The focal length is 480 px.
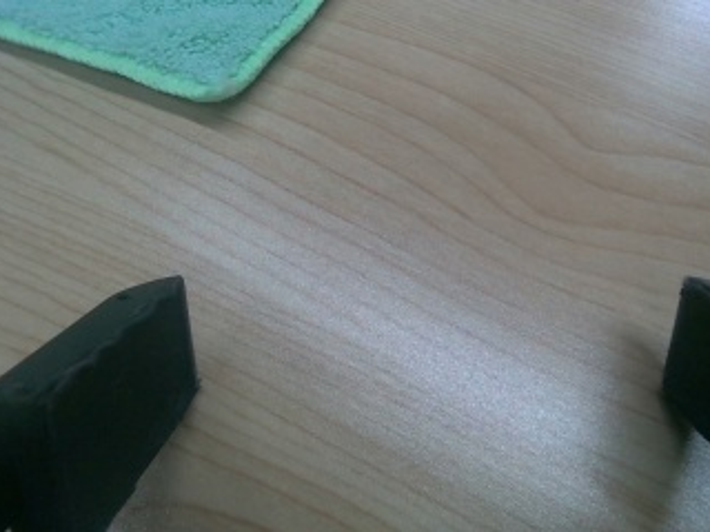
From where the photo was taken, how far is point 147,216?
0.385ft

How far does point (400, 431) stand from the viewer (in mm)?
92

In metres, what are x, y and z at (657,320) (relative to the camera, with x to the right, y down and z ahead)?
(0.065, 0.012, 0.099)

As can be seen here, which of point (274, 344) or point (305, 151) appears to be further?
point (305, 151)

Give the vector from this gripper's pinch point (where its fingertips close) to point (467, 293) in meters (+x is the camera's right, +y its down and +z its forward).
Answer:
(0.009, 0.000, -0.008)

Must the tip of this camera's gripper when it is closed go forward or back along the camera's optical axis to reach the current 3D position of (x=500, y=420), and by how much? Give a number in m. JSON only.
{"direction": "back", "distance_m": 0.019}

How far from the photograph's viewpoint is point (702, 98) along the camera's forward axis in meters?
0.125

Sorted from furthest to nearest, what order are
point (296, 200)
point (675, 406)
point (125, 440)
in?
point (296, 200), point (675, 406), point (125, 440)

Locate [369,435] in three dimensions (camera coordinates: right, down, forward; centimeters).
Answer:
(0.3, 3.3, 9.2)

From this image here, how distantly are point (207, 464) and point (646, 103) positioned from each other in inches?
5.43

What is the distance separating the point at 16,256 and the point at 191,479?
6.7cm

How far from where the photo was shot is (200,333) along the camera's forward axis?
0.104 meters

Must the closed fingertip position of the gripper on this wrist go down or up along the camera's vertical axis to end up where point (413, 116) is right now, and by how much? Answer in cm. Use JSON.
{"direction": "up", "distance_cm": 4.6}

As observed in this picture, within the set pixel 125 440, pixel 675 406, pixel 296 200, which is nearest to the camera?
pixel 125 440

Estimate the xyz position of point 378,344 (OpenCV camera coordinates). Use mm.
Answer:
(5, 16, 100)

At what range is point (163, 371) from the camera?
7.5 cm

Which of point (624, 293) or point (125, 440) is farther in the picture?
point (624, 293)

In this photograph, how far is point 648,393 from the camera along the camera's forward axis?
9.3 centimetres

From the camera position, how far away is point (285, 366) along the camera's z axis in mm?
99

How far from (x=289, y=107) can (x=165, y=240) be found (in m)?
0.048

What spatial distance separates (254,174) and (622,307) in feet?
0.298

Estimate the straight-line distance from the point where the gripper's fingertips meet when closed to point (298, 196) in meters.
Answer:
0.038

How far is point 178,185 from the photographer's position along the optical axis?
12.1 cm

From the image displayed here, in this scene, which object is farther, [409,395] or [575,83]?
[575,83]

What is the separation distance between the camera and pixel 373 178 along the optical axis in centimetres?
11.9

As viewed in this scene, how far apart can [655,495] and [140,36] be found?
0.169 m
